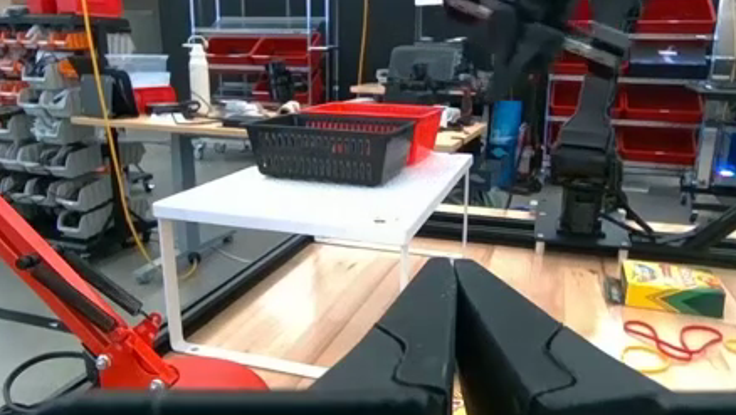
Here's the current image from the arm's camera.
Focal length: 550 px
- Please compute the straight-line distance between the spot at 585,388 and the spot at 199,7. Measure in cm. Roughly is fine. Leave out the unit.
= 524
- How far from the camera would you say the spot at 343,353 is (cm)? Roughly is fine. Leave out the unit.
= 49
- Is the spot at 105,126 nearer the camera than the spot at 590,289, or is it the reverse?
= spot at 590,289
